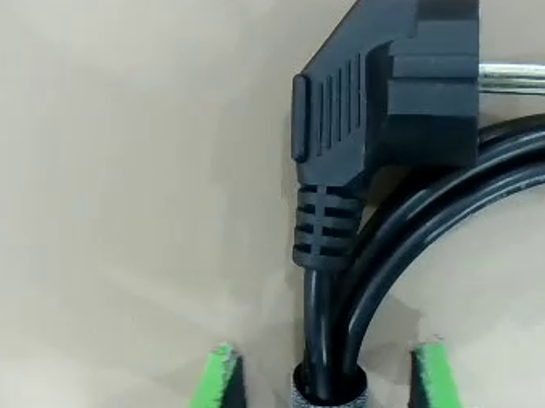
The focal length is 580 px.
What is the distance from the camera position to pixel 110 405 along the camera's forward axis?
15.1 cm

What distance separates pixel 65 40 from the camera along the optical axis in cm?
12.4

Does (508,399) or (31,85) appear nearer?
(31,85)

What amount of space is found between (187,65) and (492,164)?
7.2 cm

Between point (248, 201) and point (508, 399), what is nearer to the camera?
point (248, 201)

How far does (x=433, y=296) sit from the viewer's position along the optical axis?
0.146 metres

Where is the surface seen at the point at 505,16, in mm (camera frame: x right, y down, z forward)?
(54, -45, 126)

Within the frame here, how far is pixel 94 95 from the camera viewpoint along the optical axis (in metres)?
0.128

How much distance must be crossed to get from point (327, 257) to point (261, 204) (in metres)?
0.024

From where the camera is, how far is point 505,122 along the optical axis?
0.429ft

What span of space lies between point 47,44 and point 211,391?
8.7 cm

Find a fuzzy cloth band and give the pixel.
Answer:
[327, 405]

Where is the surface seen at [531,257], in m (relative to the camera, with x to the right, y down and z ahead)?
(0.069, 0.014, 0.145)

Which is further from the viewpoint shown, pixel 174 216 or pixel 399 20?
pixel 174 216

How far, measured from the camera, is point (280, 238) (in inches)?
5.50

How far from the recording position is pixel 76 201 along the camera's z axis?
0.441 ft

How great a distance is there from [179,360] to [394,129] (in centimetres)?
8.3

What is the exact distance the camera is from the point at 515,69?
4.85 inches
